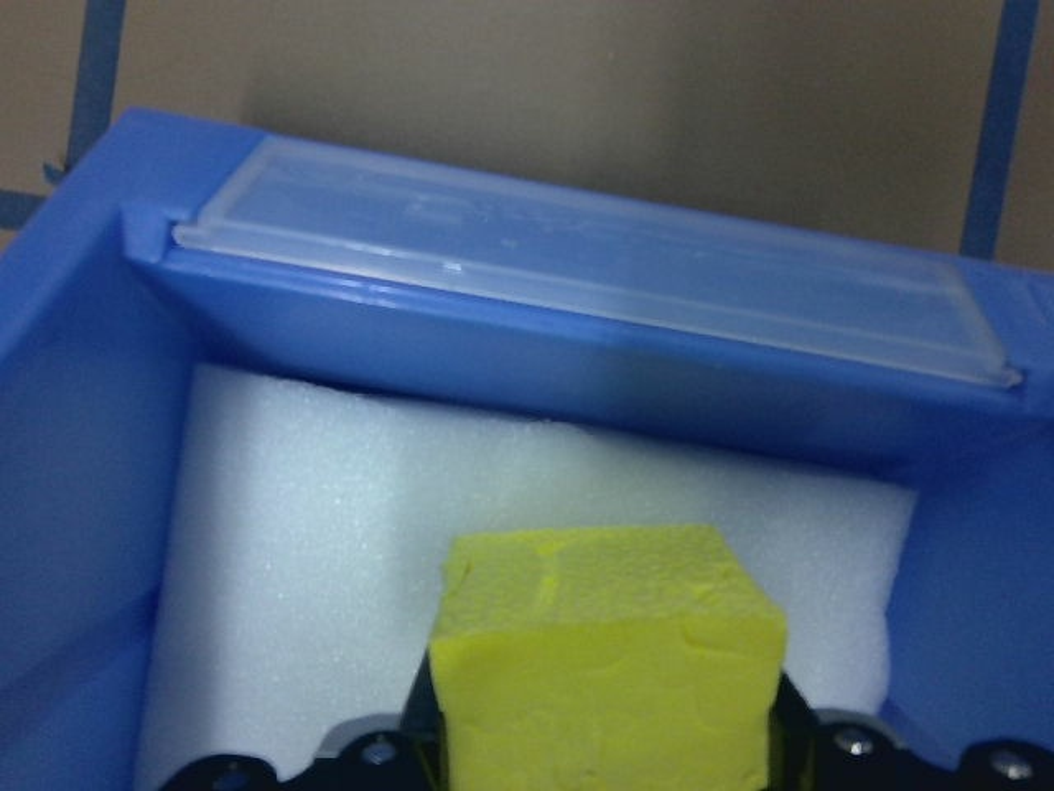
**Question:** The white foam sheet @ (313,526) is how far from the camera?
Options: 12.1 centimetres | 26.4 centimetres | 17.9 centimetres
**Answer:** 17.9 centimetres

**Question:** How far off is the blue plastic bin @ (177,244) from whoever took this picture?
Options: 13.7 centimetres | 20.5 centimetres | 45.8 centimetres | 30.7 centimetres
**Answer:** 13.7 centimetres

